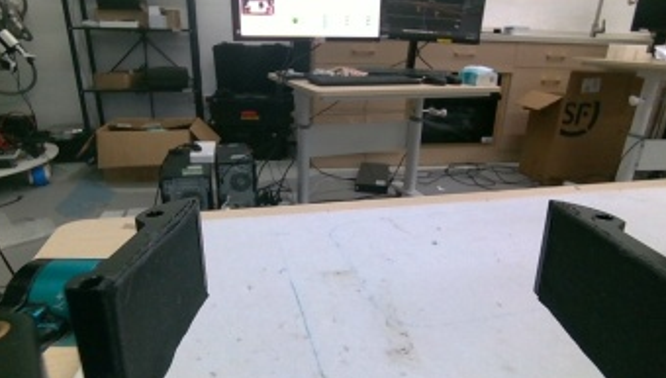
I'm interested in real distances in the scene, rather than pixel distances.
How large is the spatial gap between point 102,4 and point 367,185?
76.53 inches

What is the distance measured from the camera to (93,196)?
2.121m

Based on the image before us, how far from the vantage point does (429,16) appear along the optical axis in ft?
6.039

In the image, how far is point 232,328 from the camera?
0.270m

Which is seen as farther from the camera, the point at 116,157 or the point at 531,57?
the point at 531,57

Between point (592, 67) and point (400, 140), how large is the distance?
3.867 ft

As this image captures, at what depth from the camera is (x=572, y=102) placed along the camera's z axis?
7.771 ft

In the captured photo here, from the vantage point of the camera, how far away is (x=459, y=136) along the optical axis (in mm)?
2812

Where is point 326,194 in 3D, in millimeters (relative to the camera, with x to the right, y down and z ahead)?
(-39, 32, 2267)

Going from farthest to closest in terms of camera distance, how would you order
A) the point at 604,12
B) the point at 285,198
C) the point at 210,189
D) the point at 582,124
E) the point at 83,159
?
the point at 604,12 > the point at 83,159 > the point at 582,124 > the point at 285,198 > the point at 210,189

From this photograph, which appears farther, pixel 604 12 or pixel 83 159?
pixel 604 12

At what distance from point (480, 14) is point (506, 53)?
2.938ft

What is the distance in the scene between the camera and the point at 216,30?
111.86 inches

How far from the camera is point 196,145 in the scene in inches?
65.92

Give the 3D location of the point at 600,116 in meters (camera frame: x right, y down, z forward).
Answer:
(1.508, -0.409, 2.412)

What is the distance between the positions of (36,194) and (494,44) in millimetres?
2696

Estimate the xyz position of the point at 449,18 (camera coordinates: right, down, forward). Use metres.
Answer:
(0.502, -0.736, 1.853)

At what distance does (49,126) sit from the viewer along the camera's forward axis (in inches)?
109.19

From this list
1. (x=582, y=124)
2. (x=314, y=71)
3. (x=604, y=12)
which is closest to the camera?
(x=314, y=71)

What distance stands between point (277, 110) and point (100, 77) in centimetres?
109.8

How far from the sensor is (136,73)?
8.747ft

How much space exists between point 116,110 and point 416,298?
304.0cm

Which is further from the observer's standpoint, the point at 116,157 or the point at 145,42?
the point at 145,42
